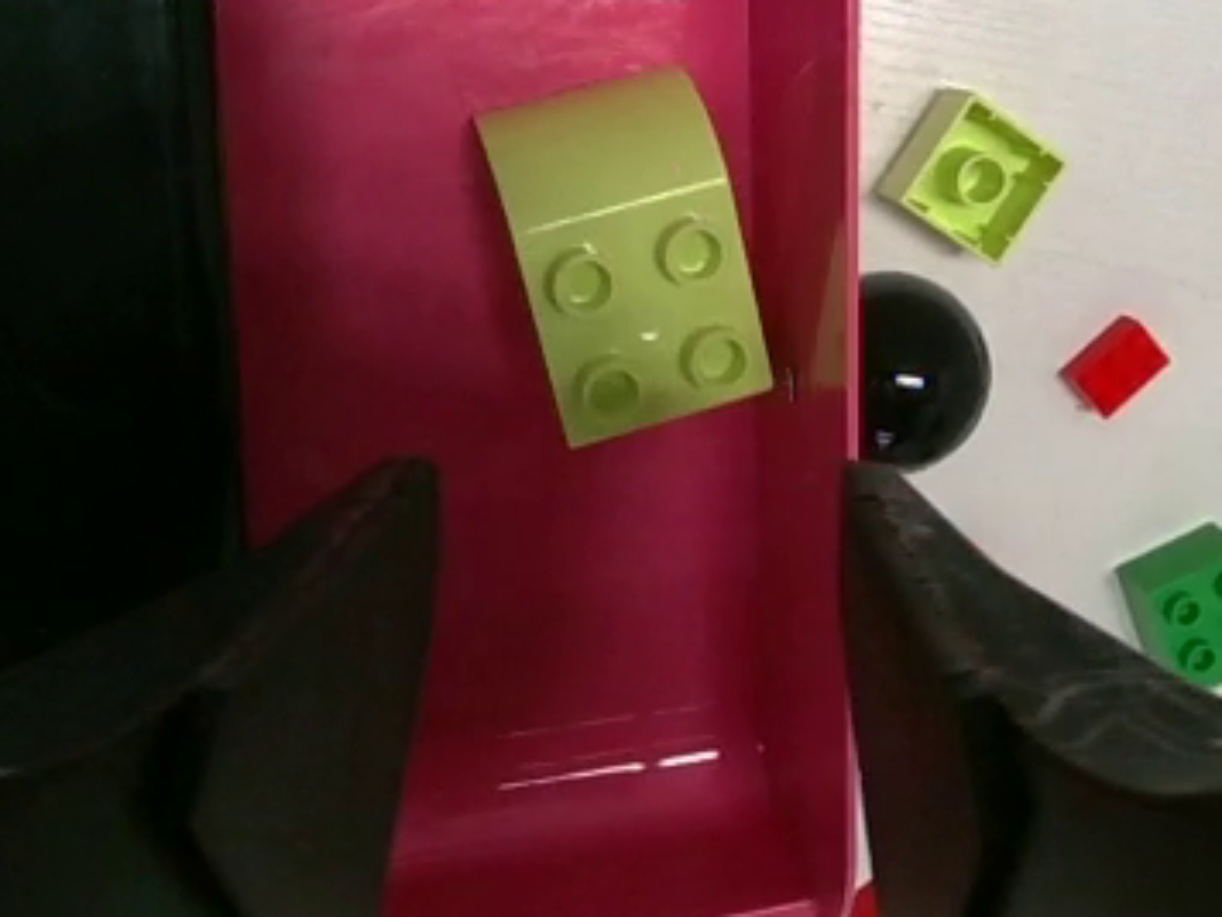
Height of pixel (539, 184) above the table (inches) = 6
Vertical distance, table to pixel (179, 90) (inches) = 7
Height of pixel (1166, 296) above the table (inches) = 0
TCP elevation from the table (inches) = 8
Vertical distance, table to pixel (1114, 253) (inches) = 0
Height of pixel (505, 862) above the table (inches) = 6
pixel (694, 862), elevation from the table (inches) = 6
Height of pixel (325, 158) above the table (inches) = 5
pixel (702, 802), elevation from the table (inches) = 5
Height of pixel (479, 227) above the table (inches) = 5
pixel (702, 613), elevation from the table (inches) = 5
